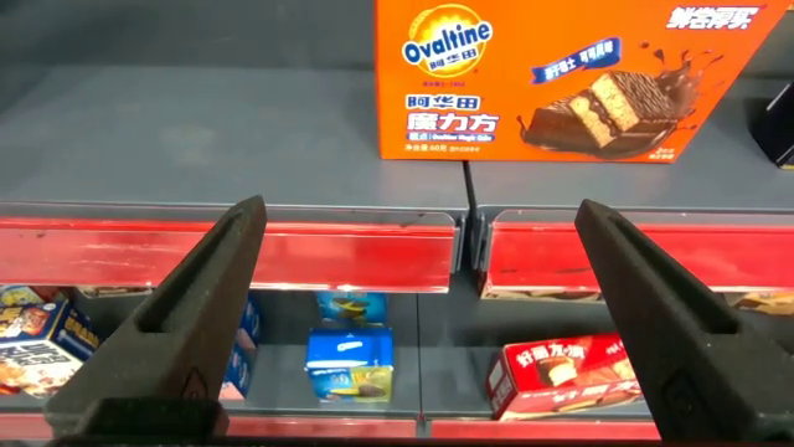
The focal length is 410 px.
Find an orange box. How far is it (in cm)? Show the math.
Location: (563, 81)
Edges: (377, 81), (732, 81)
Span in the image = 732 - 377 = 355 px
Real span ≈ 17.4 cm
Distance from the camera = focal length * real span / span in the image = 410 * 17.4 / 355 = 20.1 cm
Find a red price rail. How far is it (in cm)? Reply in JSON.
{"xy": [710, 204], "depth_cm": 21.8}
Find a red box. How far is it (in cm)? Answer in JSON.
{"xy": [558, 376], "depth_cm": 47.1}
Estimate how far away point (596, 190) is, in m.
0.225
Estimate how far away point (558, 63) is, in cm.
19.2
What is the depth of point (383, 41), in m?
0.186
